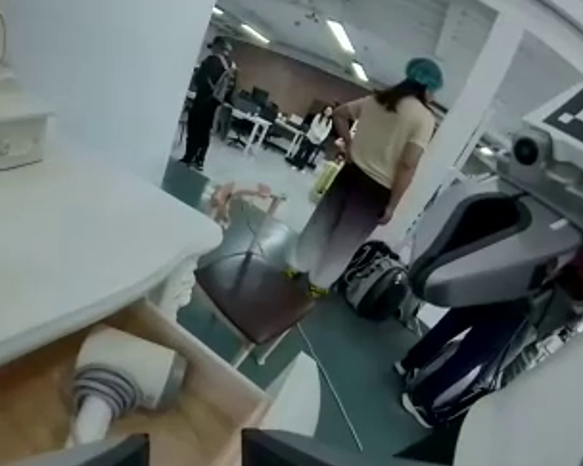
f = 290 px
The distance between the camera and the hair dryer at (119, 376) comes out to 9.1 inches.
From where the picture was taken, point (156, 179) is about 37.1 inches away.
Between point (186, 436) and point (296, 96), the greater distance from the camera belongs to point (296, 96).
